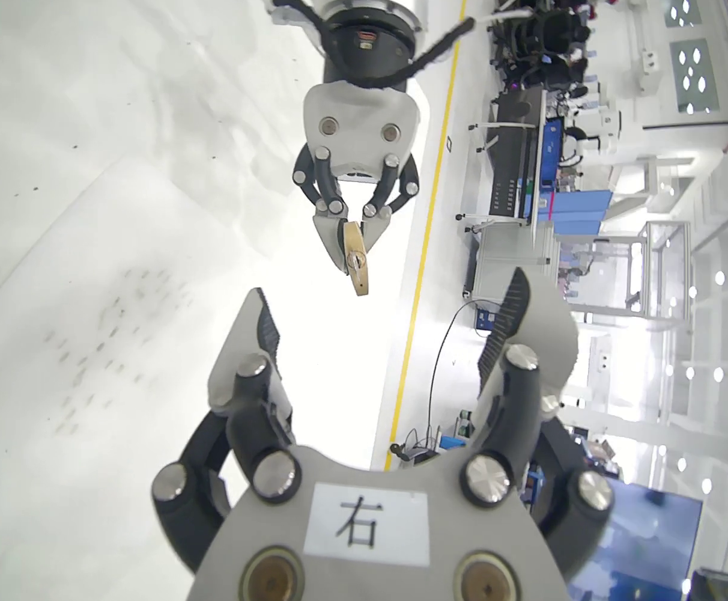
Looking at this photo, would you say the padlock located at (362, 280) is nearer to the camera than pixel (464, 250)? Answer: yes
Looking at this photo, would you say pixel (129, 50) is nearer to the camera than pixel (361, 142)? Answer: no
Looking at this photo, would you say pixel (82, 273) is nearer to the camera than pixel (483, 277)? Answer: yes
